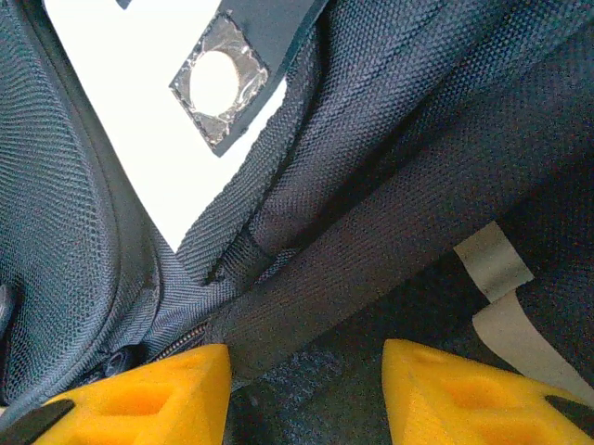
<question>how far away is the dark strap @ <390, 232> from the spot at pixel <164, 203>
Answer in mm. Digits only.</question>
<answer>63</answer>
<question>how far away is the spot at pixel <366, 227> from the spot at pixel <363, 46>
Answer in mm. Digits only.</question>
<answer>34</answer>
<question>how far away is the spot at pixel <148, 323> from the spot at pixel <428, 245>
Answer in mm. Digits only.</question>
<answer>87</answer>
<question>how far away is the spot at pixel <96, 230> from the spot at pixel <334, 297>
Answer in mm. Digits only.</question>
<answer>76</answer>
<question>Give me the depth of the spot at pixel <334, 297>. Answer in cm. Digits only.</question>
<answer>7.8</answer>
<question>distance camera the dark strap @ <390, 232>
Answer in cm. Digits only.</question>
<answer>7.0</answer>
